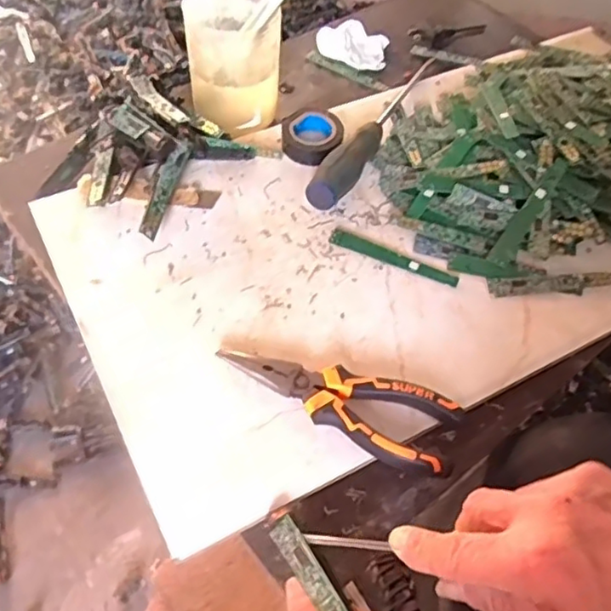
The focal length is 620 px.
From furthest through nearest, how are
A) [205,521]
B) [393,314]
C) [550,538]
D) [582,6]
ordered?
[582,6] > [393,314] > [205,521] > [550,538]

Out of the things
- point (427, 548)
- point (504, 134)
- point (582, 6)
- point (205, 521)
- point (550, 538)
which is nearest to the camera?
point (550, 538)

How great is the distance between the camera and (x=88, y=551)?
0.740 m

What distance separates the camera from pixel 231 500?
350 millimetres

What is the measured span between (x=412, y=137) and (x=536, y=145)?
0.100 metres

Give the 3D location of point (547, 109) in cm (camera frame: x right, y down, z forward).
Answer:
(19.4, -15.8, 49.7)

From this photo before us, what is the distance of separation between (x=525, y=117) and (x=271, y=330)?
0.277 meters

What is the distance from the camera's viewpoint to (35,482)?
778 mm

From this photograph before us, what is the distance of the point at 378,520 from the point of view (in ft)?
1.186

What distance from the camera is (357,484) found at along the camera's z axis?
0.377m

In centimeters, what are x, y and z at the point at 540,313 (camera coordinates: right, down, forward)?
(16.6, 0.6, 43.7)

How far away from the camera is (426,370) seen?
41.0 cm

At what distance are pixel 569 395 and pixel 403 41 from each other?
521mm

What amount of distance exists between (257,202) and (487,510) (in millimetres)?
286

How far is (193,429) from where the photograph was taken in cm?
37.4

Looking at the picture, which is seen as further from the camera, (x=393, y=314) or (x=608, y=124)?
(x=608, y=124)

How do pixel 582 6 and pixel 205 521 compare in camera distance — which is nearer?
pixel 205 521

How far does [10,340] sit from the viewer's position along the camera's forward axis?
0.857 meters

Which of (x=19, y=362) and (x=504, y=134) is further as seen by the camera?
(x=19, y=362)

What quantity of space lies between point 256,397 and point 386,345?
0.096 meters

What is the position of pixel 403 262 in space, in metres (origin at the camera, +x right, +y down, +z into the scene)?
(0.073, -0.032, 0.456)

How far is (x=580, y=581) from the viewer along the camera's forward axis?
0.249m

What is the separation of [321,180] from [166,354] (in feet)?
0.560
